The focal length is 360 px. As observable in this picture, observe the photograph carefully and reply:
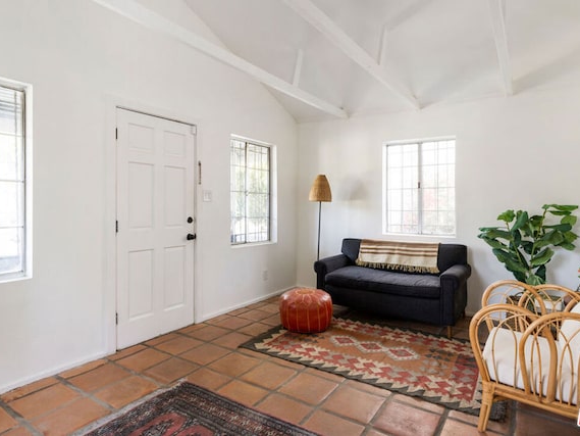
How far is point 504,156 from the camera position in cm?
372

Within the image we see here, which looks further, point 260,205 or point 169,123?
point 260,205

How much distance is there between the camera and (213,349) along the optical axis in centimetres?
305

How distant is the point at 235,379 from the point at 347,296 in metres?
1.63

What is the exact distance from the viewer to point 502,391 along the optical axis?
6.07 feet

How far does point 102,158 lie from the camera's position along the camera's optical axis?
2.95 meters

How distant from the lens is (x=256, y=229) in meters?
4.66

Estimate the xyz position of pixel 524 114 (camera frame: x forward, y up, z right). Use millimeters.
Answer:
(3610, 1042, 2373)

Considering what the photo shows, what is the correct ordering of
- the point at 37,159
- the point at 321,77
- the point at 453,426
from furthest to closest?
the point at 321,77
the point at 37,159
the point at 453,426

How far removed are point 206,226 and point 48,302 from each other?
1.54 metres

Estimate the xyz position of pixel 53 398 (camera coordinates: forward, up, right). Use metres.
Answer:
(2.34, -1.14, -1.49)

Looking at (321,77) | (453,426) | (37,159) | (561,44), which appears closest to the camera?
(453,426)

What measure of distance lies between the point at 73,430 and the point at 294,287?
3388mm

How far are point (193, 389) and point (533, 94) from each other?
403 cm

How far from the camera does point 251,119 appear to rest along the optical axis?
4356 millimetres

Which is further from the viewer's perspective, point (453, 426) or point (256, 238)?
point (256, 238)

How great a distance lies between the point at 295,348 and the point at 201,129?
7.60 ft

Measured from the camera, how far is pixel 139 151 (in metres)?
3.23

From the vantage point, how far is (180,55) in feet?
11.6

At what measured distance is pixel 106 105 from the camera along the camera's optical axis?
9.72ft

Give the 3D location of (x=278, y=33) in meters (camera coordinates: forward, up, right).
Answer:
(3.74, 1.89, -0.11)

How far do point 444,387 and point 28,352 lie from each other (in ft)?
9.25

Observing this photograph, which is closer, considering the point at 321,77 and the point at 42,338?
the point at 42,338
